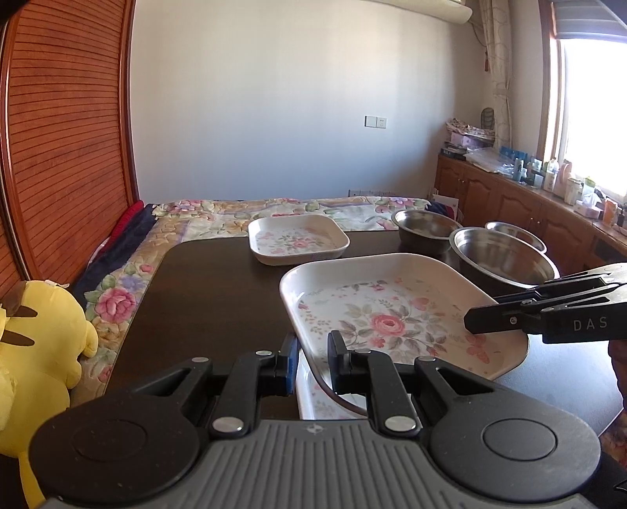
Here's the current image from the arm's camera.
### Of the two, pixel [442, 287] and pixel [114, 207], which one is farther back? Reply in plain English.
Of pixel [442, 287] and pixel [114, 207], the one with the larger depth is pixel [114, 207].

### Locate the flowered bed and estimate the distance from the camera (m).
[234, 215], 1.278 metres

### Is it the case that pixel [426, 315] lies farther from the camera than pixel [174, 167]?
No.

### Is the dark tabletop at [204, 289] less than 0.14 metres from the camera?
No.

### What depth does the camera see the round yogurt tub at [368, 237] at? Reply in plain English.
I can't see the round yogurt tub here.

